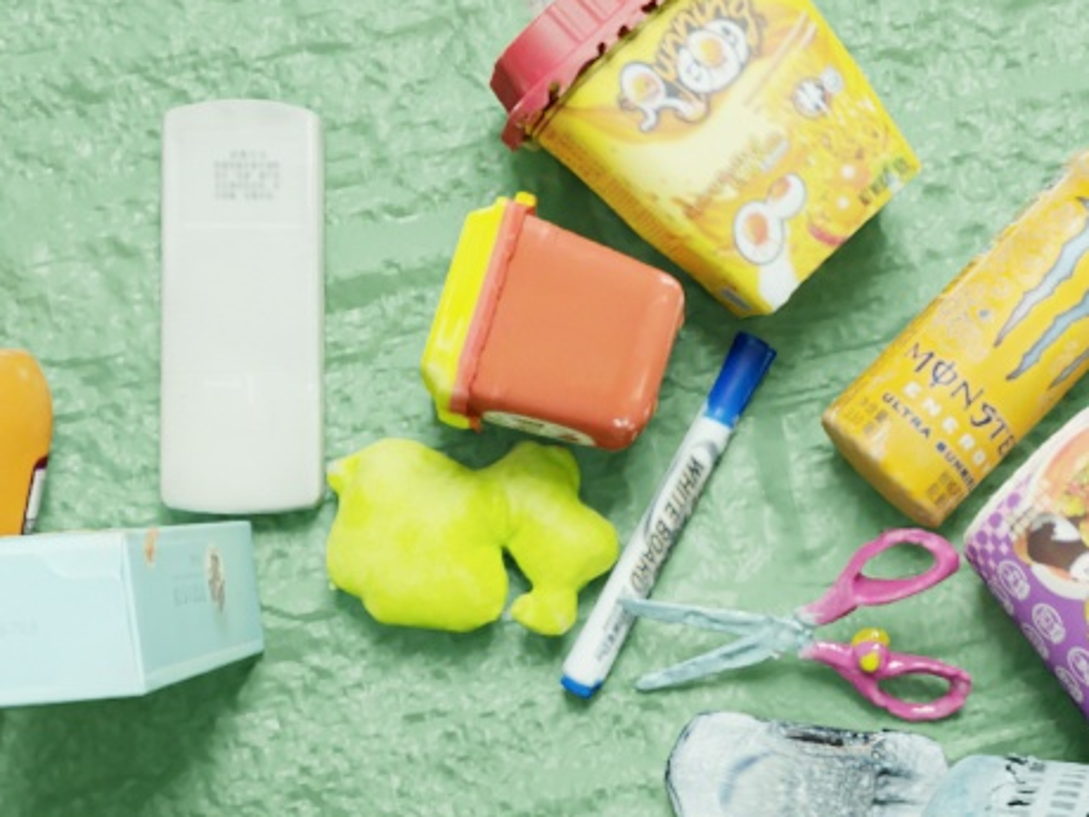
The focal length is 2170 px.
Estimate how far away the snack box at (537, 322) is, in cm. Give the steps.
Opposite edges: (526, 193), (452, 426)
True size across the line of sight: about 8.6 cm
Size in the image = sqrt((526 - 452)^2 + (426 - 193)^2) = 244 px
Depth = focal length * true size / size in the image = 2170 * 8.6 / 244 = 76.5 cm
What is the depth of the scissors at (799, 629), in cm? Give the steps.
Opposite edges: (628, 602), (947, 577)
True size across the line of sight: about 11.5 cm
Size in the image = sqrt((947 - 628)^2 + (602 - 577)^2) = 320 px
Depth = focal length * true size / size in the image = 2170 * 11.5 / 320 = 78.0 cm
